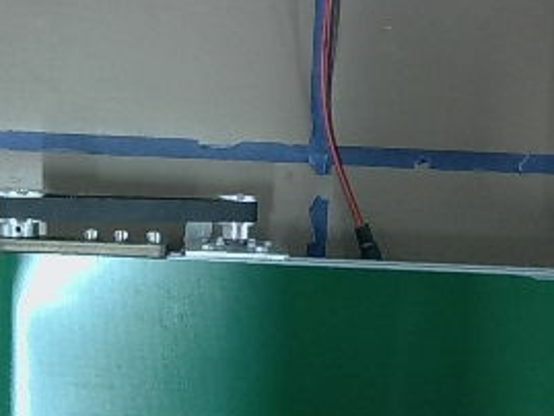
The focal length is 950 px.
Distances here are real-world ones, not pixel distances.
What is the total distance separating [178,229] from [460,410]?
15.4cm

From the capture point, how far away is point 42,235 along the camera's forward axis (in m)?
0.432

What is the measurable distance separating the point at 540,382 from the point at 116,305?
0.195 metres

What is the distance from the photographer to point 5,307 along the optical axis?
0.427 metres

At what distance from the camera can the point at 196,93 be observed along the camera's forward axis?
0.492 meters

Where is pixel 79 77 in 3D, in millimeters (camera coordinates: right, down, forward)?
(-102, -68, 489)

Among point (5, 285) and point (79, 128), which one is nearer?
point (5, 285)

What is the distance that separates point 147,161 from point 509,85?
190 mm

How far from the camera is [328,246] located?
50.1 cm

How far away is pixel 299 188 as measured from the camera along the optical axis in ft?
1.635

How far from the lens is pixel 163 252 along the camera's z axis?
429mm

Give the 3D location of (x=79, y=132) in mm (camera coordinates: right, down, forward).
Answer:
(-103, -39, 492)

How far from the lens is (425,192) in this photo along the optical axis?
0.501m

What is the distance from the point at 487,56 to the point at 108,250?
21.8 cm

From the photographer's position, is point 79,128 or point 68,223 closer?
point 68,223

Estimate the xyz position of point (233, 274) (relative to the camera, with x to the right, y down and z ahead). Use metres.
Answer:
(-0.020, 0.030, 0.429)

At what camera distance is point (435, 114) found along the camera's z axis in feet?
1.635

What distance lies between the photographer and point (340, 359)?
0.434 meters

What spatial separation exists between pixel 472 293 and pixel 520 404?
56mm

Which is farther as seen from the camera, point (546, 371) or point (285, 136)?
point (285, 136)

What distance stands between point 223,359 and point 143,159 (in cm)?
12.2
